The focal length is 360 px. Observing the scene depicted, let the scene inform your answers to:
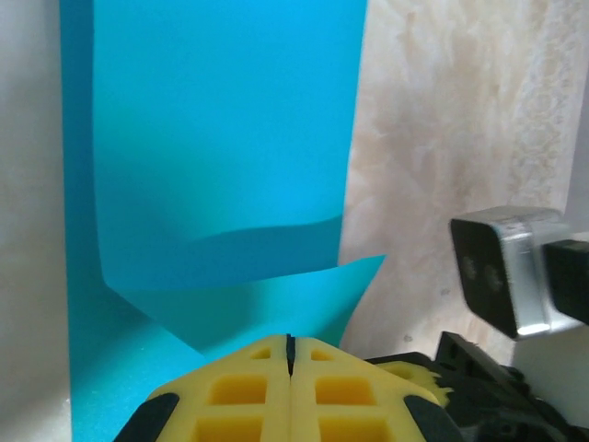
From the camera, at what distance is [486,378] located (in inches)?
5.47

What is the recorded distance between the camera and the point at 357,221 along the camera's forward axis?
6.41 inches

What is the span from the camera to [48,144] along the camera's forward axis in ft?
0.254

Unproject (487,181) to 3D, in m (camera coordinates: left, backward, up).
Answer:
(-0.153, -0.277, 0.033)

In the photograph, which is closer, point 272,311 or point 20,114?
point 20,114

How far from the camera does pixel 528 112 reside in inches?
13.16

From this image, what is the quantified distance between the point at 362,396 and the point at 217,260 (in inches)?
2.33

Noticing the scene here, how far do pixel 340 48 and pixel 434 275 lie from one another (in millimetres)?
156

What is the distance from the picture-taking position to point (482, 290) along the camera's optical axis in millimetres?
136

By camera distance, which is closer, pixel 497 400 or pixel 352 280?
pixel 497 400

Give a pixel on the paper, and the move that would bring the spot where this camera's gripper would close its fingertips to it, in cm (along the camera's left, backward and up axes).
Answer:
[222,138], offset (2.0, -1.4, 6.0)

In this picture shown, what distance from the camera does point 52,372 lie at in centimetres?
8.4

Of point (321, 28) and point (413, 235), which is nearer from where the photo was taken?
point (321, 28)

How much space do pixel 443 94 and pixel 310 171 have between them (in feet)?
0.390

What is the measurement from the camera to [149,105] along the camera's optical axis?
0.091m

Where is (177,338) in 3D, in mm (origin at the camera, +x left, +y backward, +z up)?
(33, -106, -34)

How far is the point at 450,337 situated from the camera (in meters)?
0.169
